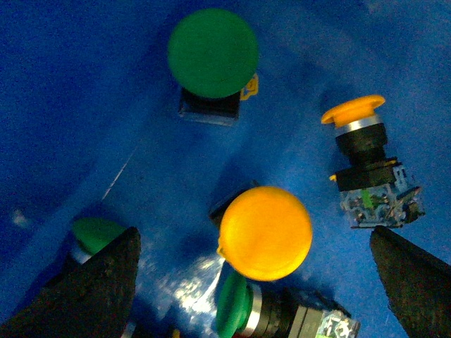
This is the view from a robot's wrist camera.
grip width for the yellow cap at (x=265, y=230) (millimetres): 36
